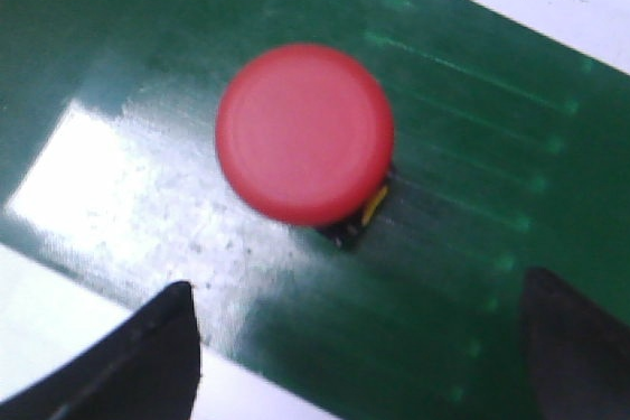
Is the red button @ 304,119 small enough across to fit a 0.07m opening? Yes
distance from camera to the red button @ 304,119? 4.4in
